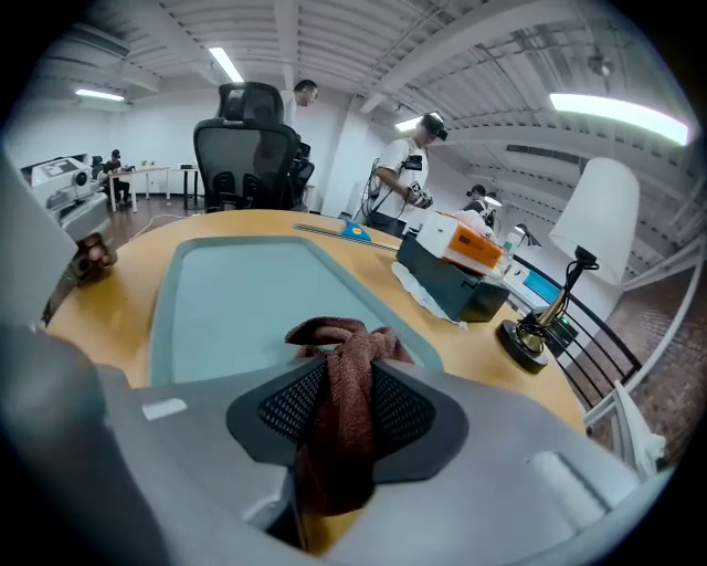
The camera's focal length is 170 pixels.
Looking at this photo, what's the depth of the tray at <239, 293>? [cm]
17.7 centimetres
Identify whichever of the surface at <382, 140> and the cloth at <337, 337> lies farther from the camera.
the surface at <382, 140>
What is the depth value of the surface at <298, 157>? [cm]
158.6 centimetres
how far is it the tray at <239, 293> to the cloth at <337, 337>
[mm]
138 millimetres
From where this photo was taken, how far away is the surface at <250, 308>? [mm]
165 millimetres
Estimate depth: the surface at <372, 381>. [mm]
93 millimetres
